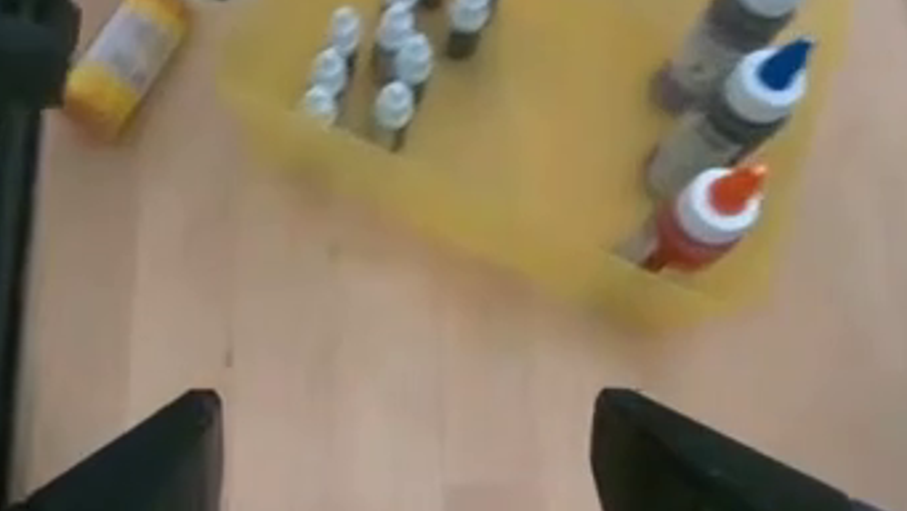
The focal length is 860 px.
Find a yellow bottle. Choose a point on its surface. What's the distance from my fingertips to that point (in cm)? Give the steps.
Where the fingertips would meet: pixel (419, 437), depth ≈ 10.9 cm
Yellow bottle: pixel (121, 65), depth ≈ 41.2 cm
Forward = object depth − fingertip depth = 41.2 − 10.9 = 30.3 cm
Right of the fingertips ≈ -11.3 cm
Down from the fingertips ≈ -12.6 cm
Total distance = √(forward² + right² + down²) = √(30.3² + (-11.3)² + (-12.6)²) = 34.7 cm
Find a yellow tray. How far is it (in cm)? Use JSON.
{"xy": [512, 176], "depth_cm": 43.5}
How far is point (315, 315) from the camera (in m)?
0.406
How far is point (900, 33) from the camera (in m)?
0.479
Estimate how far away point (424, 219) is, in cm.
41.0
